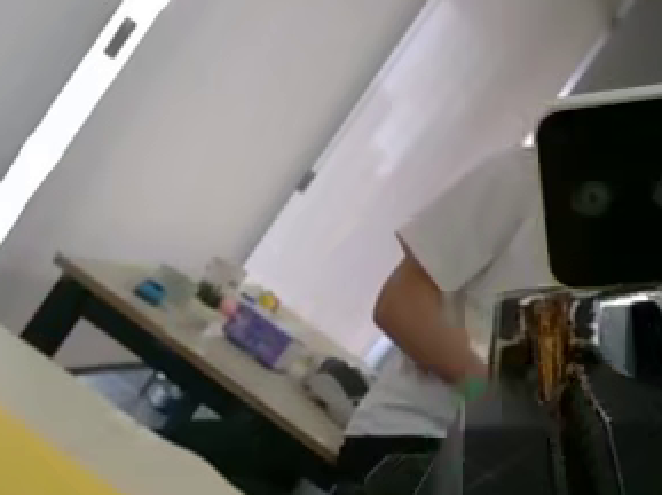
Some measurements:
Given pixel [470, 461] and the yellow fuse at [550, 331], the farther one from the lens is the yellow fuse at [550, 331].
Comparing pixel [40, 452] and pixel [404, 347], the smaller distance from the camera belongs to pixel [40, 452].
The depth of pixel [266, 340] minus the depth of pixel [658, 395] comes out to 141cm.
From the yellow fuse at [550, 331] to pixel [40, 452] it is 52cm.
